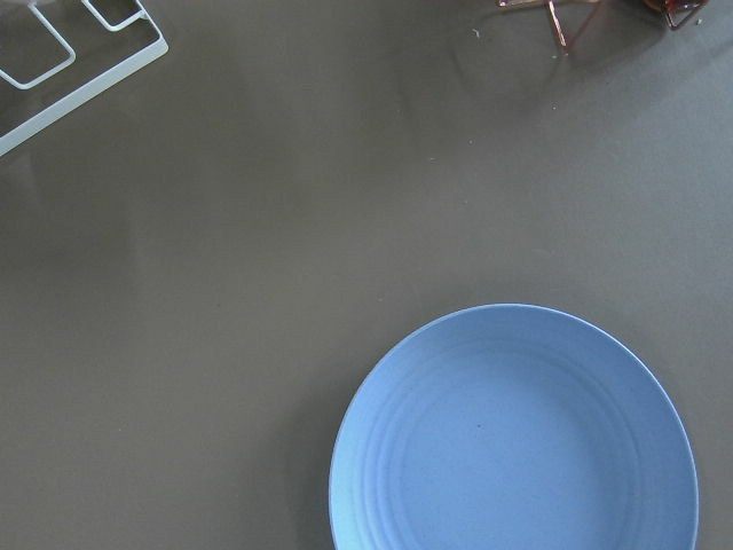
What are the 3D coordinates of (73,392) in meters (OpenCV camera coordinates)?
(-0.187, 0.073, 0.338)

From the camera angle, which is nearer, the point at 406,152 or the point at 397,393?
the point at 397,393

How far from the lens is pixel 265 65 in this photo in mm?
384

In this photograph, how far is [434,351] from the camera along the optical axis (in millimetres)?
340

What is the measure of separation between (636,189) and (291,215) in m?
0.248

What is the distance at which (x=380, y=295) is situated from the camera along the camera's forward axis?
36.1 cm

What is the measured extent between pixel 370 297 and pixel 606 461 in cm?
18.6

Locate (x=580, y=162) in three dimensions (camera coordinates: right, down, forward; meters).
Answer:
(0.154, -0.084, 0.385)

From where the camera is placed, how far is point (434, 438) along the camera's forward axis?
0.343 m

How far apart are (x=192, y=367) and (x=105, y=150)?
162 millimetres

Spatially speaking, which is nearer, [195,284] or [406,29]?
[195,284]

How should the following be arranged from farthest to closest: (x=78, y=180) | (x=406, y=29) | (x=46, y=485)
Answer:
(x=406, y=29) > (x=78, y=180) > (x=46, y=485)

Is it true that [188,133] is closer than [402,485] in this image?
No

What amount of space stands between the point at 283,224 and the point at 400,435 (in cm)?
16.1

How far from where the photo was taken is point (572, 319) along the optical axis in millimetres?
337

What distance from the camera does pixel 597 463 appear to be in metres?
0.344

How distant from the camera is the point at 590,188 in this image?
0.382 metres

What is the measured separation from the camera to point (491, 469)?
0.342 metres

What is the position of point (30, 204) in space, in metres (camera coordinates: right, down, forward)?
(-0.227, -0.050, 0.358)

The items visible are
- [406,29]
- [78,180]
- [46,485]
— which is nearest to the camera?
[46,485]

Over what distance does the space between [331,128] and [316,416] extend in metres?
0.199

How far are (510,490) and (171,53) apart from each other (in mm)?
379

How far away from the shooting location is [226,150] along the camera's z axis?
371 millimetres
